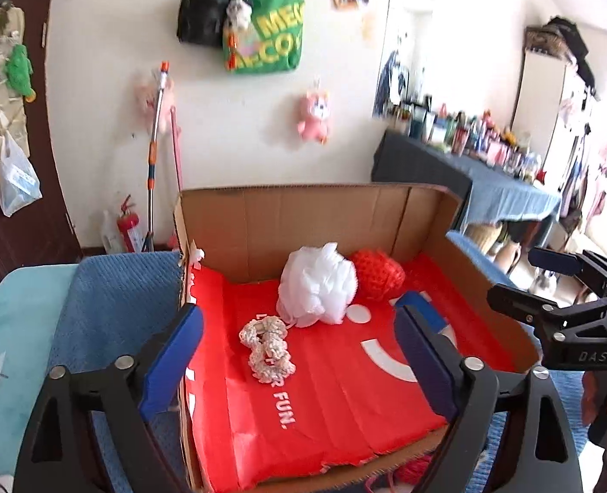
**I'd like the distance from the camera to the spot at [314, 284]. I need it in mm.**
280

**What's the z-distance of the spot at [439, 127] from the camera? I need it in mm.**
1246

**What's the camera's distance to the spot at [173, 385]? I need it in mm.**
76

**Kindly provide the distance between the spot at [336, 52] and the spot at [338, 22]. I need it in mm.**
166

**Tell me the distance between the camera and the spot at [338, 22]. I need it in mm.**
913

